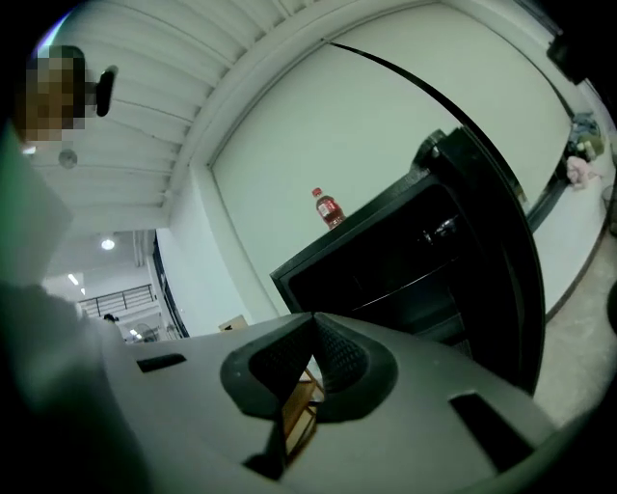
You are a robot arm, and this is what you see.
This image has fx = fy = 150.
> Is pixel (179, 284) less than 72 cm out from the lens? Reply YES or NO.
NO
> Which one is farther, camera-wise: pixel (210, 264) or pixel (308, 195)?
pixel (210, 264)
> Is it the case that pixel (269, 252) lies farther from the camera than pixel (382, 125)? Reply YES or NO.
YES
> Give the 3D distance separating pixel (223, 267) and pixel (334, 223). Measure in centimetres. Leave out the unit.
100.4
